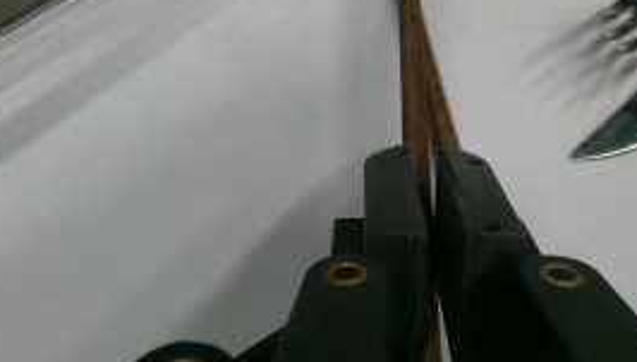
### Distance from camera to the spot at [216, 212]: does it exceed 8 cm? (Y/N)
Y.

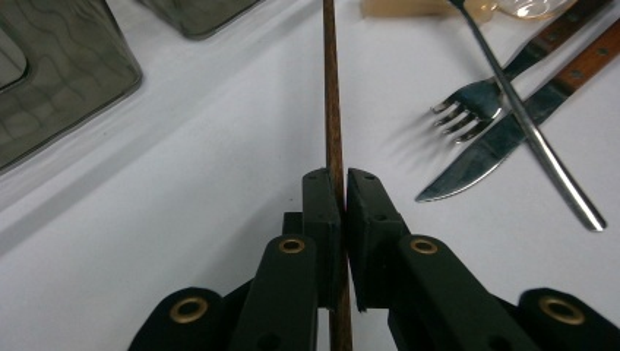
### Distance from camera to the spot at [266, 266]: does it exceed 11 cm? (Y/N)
N.

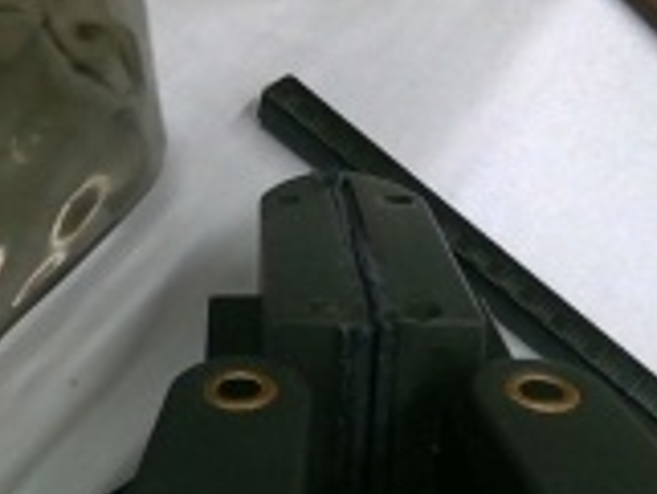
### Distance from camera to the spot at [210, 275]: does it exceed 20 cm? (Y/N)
N.

